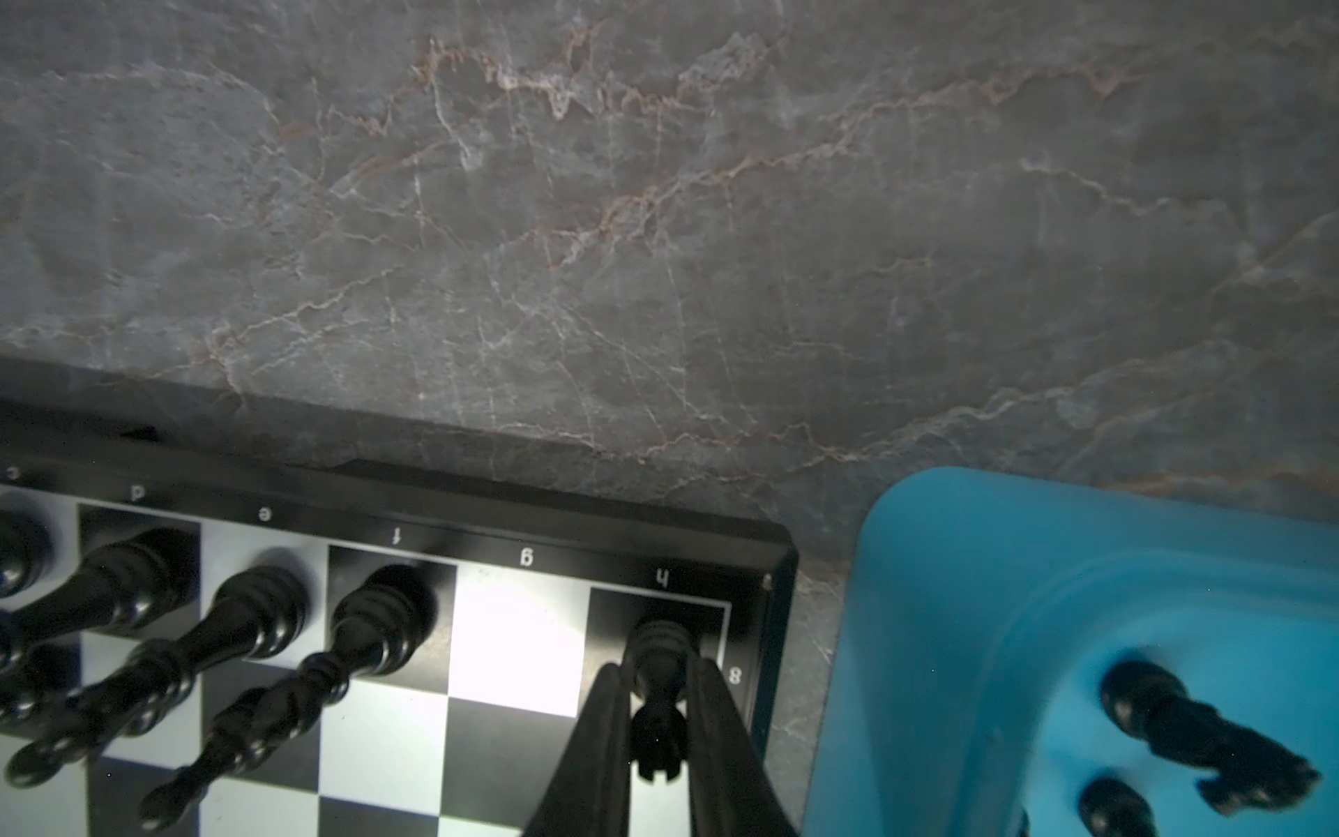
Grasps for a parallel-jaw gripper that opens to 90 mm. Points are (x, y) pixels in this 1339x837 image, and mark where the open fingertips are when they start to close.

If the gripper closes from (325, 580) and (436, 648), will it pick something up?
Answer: Yes

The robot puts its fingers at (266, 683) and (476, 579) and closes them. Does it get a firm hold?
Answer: No

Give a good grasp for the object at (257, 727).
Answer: [[333, 551], [400, 727]]

